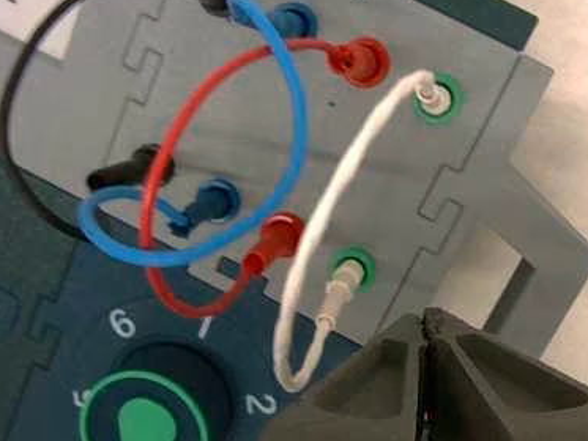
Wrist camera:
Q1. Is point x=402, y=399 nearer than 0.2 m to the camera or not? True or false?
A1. true

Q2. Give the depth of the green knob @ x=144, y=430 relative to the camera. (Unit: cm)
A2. 20.7 cm

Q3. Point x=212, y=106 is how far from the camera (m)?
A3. 0.199 m

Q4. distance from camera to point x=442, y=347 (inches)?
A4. 4.6 in

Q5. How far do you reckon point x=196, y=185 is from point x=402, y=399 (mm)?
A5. 126 mm

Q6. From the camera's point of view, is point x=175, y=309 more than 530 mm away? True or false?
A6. false

